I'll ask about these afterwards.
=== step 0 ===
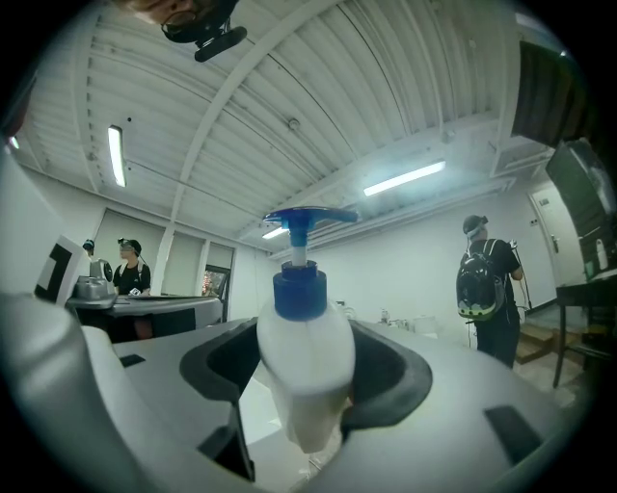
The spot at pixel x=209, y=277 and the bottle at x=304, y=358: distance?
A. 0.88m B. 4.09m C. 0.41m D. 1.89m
B
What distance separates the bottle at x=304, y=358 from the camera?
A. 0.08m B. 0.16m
A
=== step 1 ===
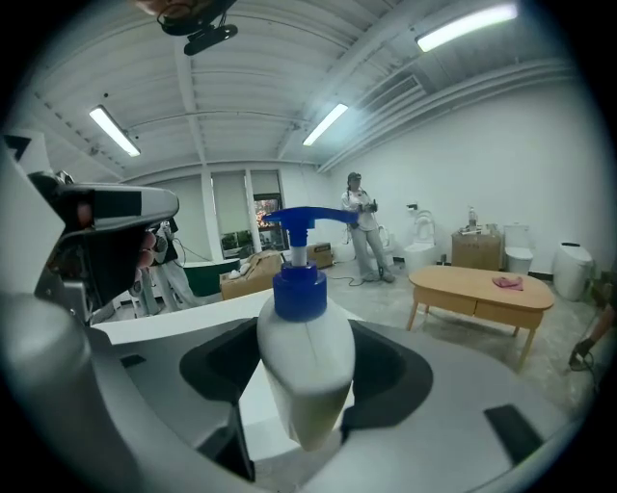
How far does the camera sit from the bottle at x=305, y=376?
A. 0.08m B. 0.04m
A
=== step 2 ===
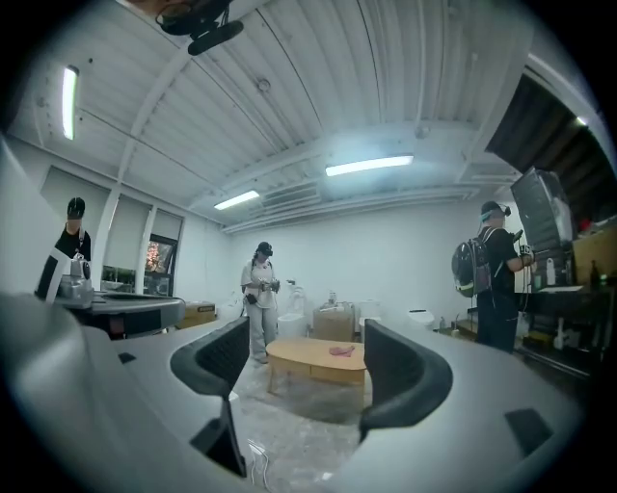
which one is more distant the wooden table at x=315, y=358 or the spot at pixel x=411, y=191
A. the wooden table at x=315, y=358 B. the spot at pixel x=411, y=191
B
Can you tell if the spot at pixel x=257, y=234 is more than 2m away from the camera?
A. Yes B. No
A
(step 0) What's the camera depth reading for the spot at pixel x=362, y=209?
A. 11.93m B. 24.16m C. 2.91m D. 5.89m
C
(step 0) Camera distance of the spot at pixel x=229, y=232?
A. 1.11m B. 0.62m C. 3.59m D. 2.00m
C
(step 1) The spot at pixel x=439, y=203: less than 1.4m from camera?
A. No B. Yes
A
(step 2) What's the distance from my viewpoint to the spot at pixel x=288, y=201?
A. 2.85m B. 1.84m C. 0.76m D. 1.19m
A
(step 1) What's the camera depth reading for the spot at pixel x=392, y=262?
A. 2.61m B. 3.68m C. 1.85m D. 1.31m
A
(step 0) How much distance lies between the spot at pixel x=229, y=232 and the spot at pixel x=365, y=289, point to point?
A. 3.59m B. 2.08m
A
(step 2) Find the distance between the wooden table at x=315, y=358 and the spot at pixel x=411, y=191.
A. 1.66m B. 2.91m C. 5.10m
B
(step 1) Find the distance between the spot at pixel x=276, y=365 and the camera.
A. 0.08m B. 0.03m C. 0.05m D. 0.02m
A
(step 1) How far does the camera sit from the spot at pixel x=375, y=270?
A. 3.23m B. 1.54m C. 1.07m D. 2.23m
D
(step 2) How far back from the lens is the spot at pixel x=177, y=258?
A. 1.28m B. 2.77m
B
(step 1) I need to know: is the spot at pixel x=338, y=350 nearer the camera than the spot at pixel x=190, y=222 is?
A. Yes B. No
A
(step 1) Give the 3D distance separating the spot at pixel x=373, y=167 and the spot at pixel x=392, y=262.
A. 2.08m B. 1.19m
A
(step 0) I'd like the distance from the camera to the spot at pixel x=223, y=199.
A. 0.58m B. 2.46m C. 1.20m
B
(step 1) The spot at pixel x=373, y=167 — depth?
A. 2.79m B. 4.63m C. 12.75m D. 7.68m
A
